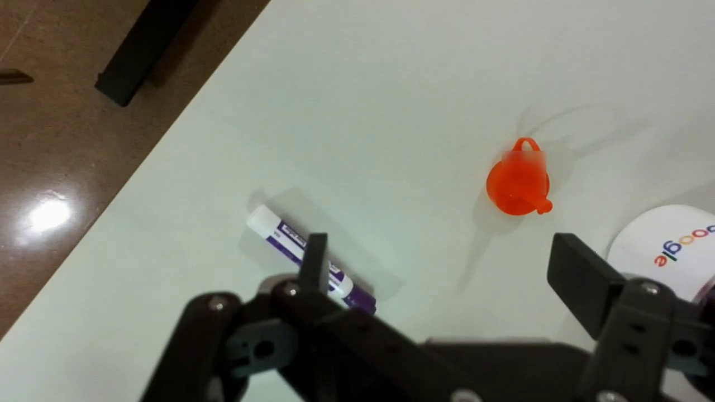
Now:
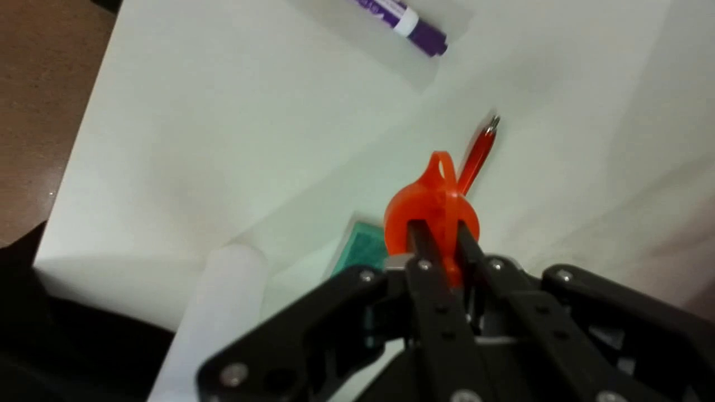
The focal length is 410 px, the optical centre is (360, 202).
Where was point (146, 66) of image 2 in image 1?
[91, 282]
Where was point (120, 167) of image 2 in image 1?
[44, 356]
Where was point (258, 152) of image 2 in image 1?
hidden
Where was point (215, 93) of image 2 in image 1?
[152, 312]
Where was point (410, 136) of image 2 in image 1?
hidden
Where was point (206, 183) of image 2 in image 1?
[126, 380]
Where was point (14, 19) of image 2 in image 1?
[11, 85]
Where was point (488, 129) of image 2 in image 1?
hidden
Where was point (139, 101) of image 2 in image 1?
[78, 307]
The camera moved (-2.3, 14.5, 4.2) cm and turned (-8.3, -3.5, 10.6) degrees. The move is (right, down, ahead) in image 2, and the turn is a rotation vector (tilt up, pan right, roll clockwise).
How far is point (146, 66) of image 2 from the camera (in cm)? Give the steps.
Match in image 1: (91, 282)
Lens distortion: small
Without the rotation = (91, 282) rotated by (8.3, 3.5, -10.6) degrees = (144, 263)
Shift in y = 263 − 66 = 197 px
Pixels from centre = 263 − 202 = 61 px
Depth = (focal length × move down − pixels from centre × move ahead) ÷ shift = (410 × 14.5 − 61 × 4.2) ÷ 197 = (5945 − 256.2) ÷ 197 = 5688.8 ÷ 197 = 28.9 cm
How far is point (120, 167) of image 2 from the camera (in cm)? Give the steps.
Match in image 1: (44, 356)
Lens distortion: small
Without the rotation = (44, 356) rotated by (8.3, 3.5, -10.6) degrees = (121, 334)
Shift in y = 334 − 167 = 167 px
Pixels from centre = 334 − 202 = 132 px
Depth = (focal length × move down − pixels from centre × move ahead) ÷ shift = (410 × 14.5 − 132 × 4.2) ÷ 167 = (5945 − 554.4) ÷ 167 = 5390.6 ÷ 167 = 32.3 cm
